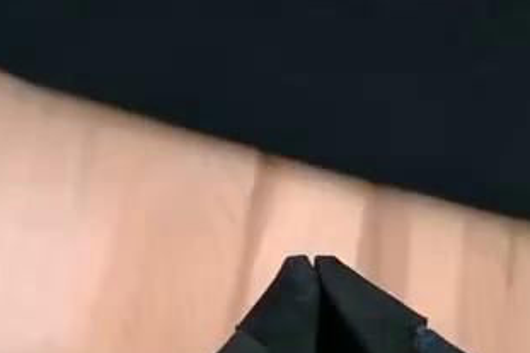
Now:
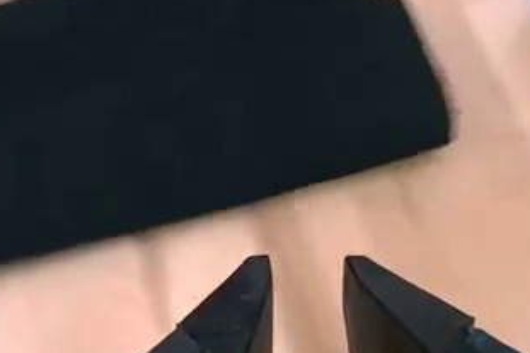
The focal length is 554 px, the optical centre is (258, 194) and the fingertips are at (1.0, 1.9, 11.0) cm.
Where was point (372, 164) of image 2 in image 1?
[498, 209]
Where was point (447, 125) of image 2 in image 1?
out of view
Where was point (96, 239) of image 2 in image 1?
[221, 137]
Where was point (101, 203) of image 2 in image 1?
[243, 108]
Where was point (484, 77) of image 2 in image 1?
out of view
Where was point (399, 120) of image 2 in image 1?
out of view
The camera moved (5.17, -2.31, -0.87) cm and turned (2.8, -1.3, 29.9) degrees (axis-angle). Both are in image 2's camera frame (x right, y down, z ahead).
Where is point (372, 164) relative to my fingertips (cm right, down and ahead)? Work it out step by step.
Match in image 1: (498, 209)
Lens distortion: small
Without the rotation = (498, 209) rotated by (-2.8, 1.3, -29.9) degrees = (494, 109)
Shift in x = 494 - 372 = 122 px
Pixels from centre = 494 - 258 = 236 px
Depth = (focal length * move right - pixels from centre * move ahead) / shift = (554 * 5.17 - 236 * (-0.87)) / 122 = (2864.18 - (-205.32)) / 122 = 3069.5 / 122 = 25.2 cm
Right of the camera = (x - centre x) * depth / focal length = (372 - 258) * 25.2 / 554 = 5.2 cm
Down from the camera = (y - centre y) * depth / focal length = (164 - 194) * 25.2 / 554 = -1.4 cm
From the fingertips = (right, down, depth) - fingertips = (5.2, -1.4, 25.2) - (1.0, 1.9, 11.0) = (4.2, -3.3, 14.2) cm
Between the fingers? no
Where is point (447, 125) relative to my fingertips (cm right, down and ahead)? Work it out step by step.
Match in image 1: out of view, so can't triangulate
Estimated depth ≈ 25.9 cm
Right of the camera = (x - centre x) * depth / focal length = (447 - 258) * 25.9 / 554 = 8.8 cm
Down from the camera = (y - centre y) * depth / focal length = (125 - 194) * 25.9 / 554 = -3.2 cm
From the fingertips = (right, down, depth) - fingertips = (8.8, -3.2, 25.9) - (1.0, 1.9, 11.0) = (7.8, -5.1, 14.9) cm
Between the fingers? no
